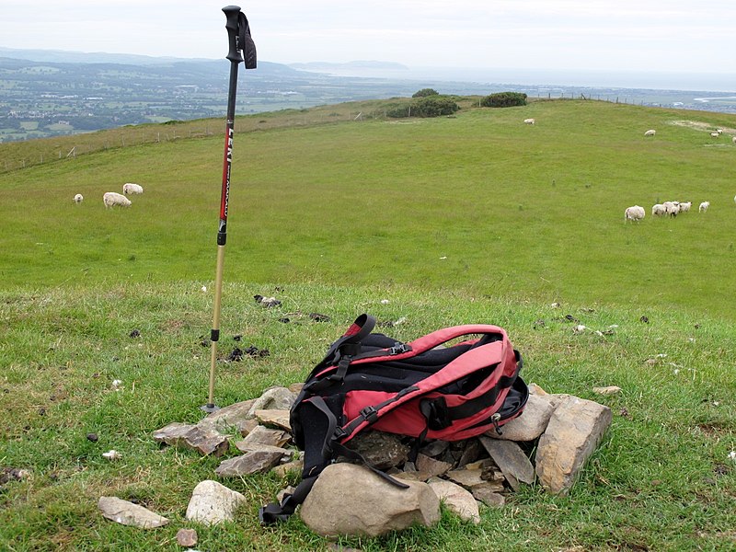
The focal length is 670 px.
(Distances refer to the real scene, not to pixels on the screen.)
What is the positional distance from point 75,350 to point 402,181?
3504cm

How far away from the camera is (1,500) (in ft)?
15.9

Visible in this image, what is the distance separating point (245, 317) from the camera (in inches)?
396

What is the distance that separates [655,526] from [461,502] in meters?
1.37

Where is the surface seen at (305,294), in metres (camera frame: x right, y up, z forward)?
(-1.18, -0.36, 12.66)

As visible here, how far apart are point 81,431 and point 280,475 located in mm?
1969

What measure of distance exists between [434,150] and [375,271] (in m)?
27.7

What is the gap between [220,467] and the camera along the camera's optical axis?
5266 millimetres

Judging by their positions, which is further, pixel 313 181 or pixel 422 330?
pixel 313 181

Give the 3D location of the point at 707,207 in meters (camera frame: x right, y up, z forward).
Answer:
(17.67, 3.56, 34.72)

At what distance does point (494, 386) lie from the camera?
516 centimetres

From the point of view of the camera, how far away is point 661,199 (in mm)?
36719

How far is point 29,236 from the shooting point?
26453mm

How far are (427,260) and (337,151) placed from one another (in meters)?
27.4

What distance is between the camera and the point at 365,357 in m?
5.64

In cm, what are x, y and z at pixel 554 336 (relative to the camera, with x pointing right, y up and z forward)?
(268, -87, 960)

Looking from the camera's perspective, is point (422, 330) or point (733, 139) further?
point (733, 139)

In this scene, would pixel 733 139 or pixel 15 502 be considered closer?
pixel 15 502

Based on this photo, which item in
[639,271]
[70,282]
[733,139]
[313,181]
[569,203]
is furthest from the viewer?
[733,139]

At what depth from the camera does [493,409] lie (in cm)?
525

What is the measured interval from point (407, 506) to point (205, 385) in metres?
3.29

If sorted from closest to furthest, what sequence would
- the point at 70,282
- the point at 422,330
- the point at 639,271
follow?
1. the point at 422,330
2. the point at 70,282
3. the point at 639,271

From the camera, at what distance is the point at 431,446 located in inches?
215
